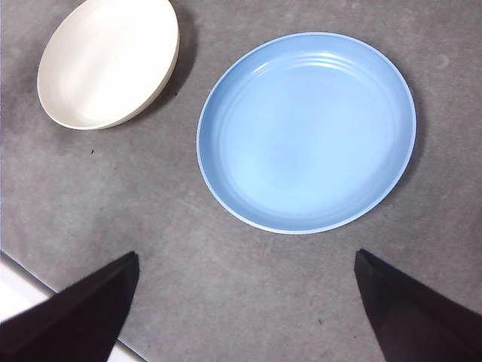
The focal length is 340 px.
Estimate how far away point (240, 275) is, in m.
0.314
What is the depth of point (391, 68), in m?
0.301
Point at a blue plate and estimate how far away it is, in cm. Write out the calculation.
Pixel: (306, 132)
Edges: (196, 133), (416, 133)
Size in the image = 416 - 196 = 220 px
Real size: about 19.8 cm
Depth = focal length * real size / size in the image = 340 * 19.8 / 220 = 30.6 cm
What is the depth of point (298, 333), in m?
0.286
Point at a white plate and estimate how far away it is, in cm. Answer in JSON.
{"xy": [109, 62], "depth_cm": 43.4}
